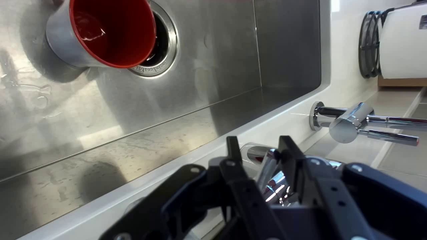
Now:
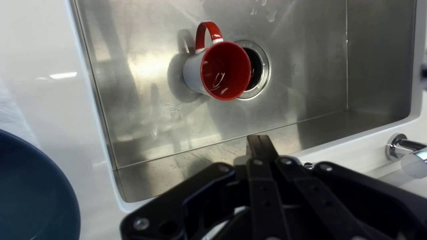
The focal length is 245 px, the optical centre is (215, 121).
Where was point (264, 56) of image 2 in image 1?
[168, 22]
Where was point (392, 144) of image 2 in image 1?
[314, 113]
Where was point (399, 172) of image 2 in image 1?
[321, 141]
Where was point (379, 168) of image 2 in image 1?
[305, 140]
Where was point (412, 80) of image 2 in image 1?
[320, 49]
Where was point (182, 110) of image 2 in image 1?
[54, 95]
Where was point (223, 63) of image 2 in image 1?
[112, 22]
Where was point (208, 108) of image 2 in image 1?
[99, 90]
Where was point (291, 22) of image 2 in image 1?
out of view
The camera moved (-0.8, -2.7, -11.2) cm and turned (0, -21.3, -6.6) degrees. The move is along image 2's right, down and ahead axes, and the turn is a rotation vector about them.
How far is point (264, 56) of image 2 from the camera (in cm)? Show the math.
Match in image 1: (168, 22)
Lens distortion: small
With the camera's turn undone = (168, 22) rotated by (0, 21.3, 6.6) degrees = (272, 22)
Parallax in y = 22 - 56 = -34 px
Pixels from centre = 22 - 121 = -99 px
Depth = (focal length * move down - pixels from centre * move ahead) / parallax = (245 * (-2.7) - (-99) * (-11.2)) / (-34) = (-661.5 - 1108.8) / (-34) = -1770.3 / (-34) = 52.1 cm
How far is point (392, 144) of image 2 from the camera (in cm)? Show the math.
Match in image 1: (314, 113)
Lens distortion: small
With the camera's turn undone = (314, 113) rotated by (0, 21.3, 6.6) degrees = (446, 132)
Parallax in x = 446 - 392 = 54 px
Pixels from centre = 446 - 215 = 231 px
Depth = (focal length * move right - pixels from centre * move ahead) / parallax = (245 * (-0.8) - 231 * (-11.2)) / 54 = (-196 - (-2587.2)) / 54 = 2391.2 / 54 = 44.3 cm
